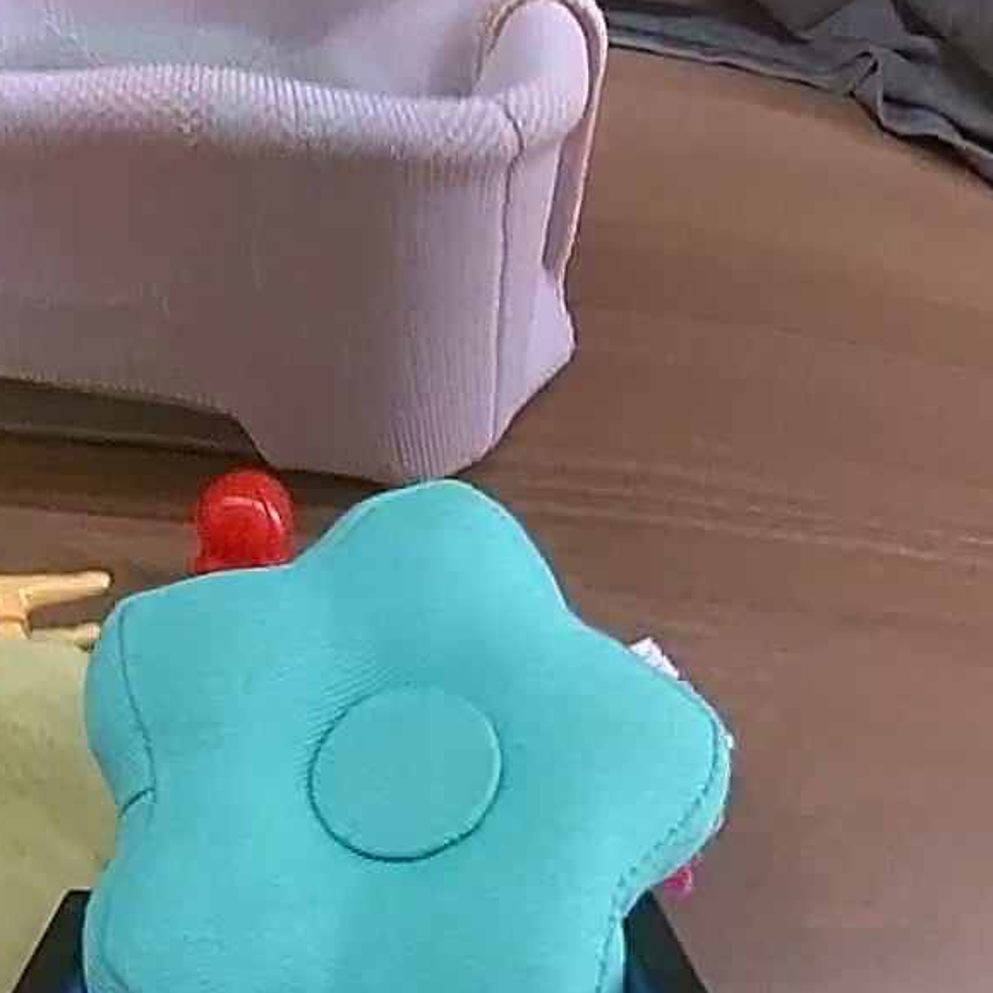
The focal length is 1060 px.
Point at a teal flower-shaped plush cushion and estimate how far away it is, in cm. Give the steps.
Location: (393, 788)
Edges: (91, 743), (679, 864)
Size in pixels = sqrt((679 - 91)^2 + (864 - 743)^2) = 600 px
True size ≈ 6.6 cm
Distance from the camera = focal length * true size / size in pixels = 1060 * 6.6 / 600 = 11.7 cm
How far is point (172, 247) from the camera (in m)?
0.196
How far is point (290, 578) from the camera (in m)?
0.124
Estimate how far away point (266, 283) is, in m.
0.202
